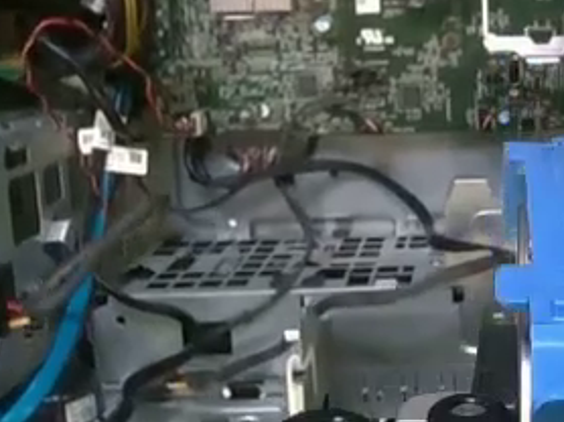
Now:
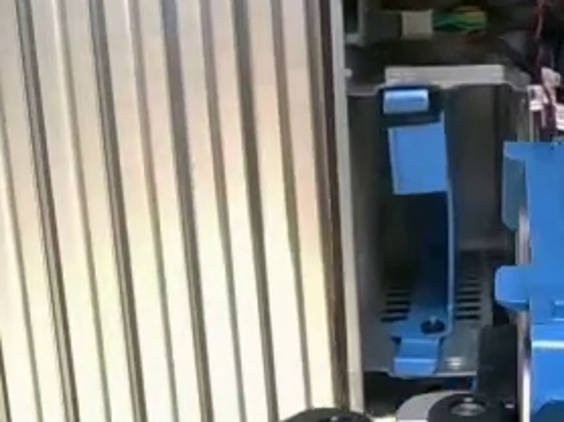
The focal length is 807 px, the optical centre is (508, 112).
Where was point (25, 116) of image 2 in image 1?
out of view
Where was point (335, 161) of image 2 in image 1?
out of view
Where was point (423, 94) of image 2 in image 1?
out of view
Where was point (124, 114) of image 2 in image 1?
out of view
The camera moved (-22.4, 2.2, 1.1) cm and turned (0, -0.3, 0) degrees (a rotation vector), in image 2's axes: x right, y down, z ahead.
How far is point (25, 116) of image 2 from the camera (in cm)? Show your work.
In image 1: out of view, so can't triangulate
Depth by eye: about 46.6 cm
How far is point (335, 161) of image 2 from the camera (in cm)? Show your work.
In image 1: out of view, so can't triangulate
Depth by eye: about 29.5 cm
